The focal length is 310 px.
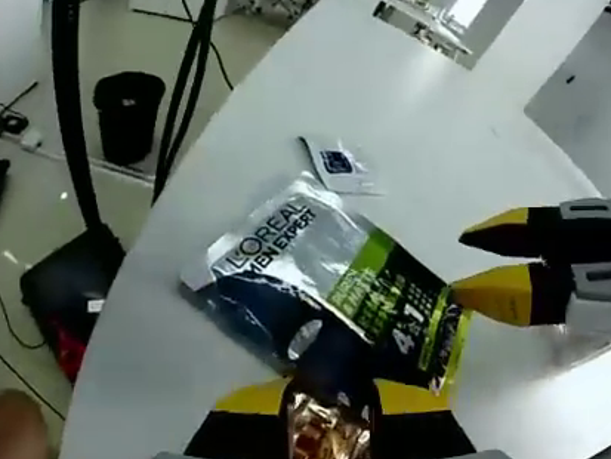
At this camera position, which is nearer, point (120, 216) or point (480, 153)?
point (480, 153)

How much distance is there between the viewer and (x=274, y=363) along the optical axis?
0.135 metres

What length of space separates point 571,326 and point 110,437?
0.682 feet

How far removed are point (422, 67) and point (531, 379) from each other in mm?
641

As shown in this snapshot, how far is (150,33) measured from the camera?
5.589ft

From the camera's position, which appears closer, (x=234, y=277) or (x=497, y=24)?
(x=234, y=277)

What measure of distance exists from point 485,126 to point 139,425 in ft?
2.153

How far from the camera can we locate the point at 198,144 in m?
0.203

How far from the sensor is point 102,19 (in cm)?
165.4

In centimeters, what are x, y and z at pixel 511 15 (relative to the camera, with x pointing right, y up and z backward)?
(160.5, 174.9, -165.7)

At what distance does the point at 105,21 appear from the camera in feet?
5.435

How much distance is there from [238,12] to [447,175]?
3.109 metres

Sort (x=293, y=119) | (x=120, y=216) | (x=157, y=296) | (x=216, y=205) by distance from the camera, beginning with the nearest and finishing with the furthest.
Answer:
(x=157, y=296), (x=216, y=205), (x=293, y=119), (x=120, y=216)

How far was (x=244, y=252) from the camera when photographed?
0.165 meters

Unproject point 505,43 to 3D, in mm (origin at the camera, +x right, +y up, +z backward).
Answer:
(1592, 1542, -1830)

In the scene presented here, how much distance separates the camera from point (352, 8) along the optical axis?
0.813 metres

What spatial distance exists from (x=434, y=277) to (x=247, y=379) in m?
0.145

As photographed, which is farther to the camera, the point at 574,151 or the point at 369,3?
the point at 574,151

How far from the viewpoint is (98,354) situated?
10.6 centimetres

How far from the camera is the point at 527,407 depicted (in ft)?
0.539

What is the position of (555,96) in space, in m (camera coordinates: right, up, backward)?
(2.555, 1.413, -2.250)

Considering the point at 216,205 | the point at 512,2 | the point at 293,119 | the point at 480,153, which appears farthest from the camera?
the point at 512,2

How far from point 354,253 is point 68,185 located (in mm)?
1158
